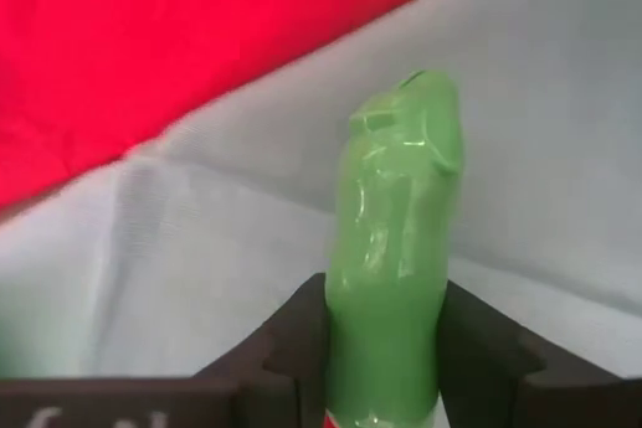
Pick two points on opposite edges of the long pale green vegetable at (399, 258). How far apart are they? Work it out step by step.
Physical size ≈ 2.4 cm
Edges: (333, 251), (445, 264)
Size in the image = √((445 - 333)² + (264 - 251)²) = 113 px
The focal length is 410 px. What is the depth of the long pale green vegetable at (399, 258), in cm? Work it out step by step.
Depth = focal length · physical size / size in the image = 410 · 2.4 / 113 = 8.7 cm
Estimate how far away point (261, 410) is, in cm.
3.8
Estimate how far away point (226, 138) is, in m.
0.127
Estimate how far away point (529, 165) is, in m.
0.125
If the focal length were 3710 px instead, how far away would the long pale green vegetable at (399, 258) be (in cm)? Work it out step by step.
Depth = focal length · physical size / size in the image = 3710 · 2.4 / 113 = 78.8 cm
